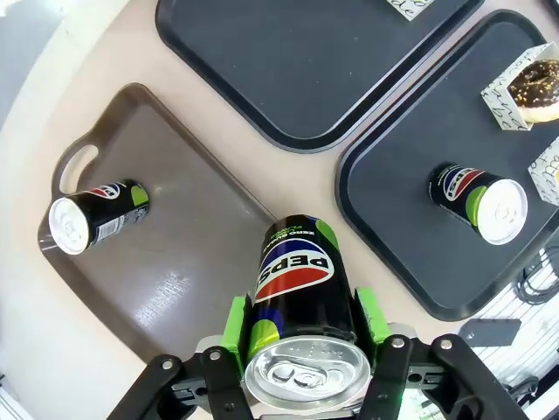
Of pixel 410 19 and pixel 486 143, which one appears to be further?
pixel 486 143

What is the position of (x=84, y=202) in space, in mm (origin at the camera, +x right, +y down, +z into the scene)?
(-171, -10, 241)

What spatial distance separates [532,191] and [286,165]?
12.05 inches

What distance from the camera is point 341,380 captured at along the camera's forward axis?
11.0 centimetres

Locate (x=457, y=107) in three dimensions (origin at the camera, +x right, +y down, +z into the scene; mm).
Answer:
(190, -114, 289)

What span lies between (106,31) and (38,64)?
130mm

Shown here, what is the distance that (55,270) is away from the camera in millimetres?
396

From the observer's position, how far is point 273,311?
124 mm

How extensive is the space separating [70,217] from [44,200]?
0.208m

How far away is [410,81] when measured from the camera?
28.8 cm

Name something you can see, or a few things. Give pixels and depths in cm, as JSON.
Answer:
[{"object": "can", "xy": [298, 297], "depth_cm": 12.7}]

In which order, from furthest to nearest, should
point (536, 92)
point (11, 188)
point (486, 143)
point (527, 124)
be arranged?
point (11, 188) → point (486, 143) → point (527, 124) → point (536, 92)

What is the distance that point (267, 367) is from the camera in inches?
4.26

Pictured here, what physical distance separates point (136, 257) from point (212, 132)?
7.18 inches

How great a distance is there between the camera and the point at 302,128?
312 mm

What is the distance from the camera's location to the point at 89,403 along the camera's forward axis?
1.585 ft

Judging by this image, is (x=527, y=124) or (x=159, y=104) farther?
(x=159, y=104)

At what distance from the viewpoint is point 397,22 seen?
272mm
